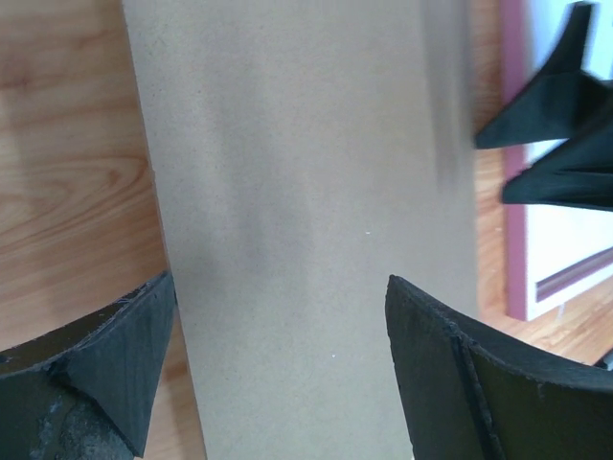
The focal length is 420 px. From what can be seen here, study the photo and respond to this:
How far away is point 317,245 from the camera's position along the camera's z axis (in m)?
0.293

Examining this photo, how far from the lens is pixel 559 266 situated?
0.458 m

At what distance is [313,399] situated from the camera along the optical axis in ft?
0.989

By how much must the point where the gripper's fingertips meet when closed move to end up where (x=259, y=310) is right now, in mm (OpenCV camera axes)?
(-22, 34, 122)

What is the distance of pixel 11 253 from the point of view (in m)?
0.196

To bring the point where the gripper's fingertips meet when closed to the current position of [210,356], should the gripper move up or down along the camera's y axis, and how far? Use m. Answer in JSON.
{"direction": "down", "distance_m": 0.060}

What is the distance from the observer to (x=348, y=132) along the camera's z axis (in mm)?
298

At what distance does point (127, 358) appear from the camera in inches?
3.81

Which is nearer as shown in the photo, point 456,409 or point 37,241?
point 456,409

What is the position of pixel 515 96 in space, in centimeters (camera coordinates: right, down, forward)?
(17.0, -10.9, 34.5)

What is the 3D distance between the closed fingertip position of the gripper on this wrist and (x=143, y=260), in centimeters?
11.7

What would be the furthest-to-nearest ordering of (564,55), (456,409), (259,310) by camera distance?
(564,55)
(259,310)
(456,409)

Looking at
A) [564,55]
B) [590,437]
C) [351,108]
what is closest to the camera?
[590,437]

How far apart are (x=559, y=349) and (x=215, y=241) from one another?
0.445 meters

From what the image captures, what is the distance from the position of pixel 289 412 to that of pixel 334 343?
2.29 inches

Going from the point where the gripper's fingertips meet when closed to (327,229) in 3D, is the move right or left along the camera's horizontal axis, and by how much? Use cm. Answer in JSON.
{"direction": "right", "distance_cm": 2.4}

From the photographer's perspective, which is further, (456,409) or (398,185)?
(398,185)

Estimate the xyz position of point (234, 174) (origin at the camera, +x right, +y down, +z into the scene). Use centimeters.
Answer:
(-4.5, -3.4, 25.3)

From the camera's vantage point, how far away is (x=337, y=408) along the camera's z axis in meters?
0.315

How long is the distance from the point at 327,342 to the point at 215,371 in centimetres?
8.6

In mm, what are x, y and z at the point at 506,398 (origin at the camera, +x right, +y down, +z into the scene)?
(34, 29, 72)

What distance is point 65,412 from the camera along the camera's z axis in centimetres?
6.8

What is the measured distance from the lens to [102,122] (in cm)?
21.3

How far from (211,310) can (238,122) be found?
11.7 cm

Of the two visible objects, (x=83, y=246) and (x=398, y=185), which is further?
(x=398, y=185)

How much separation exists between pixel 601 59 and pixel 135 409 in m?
0.554

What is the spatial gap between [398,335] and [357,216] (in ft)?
0.601
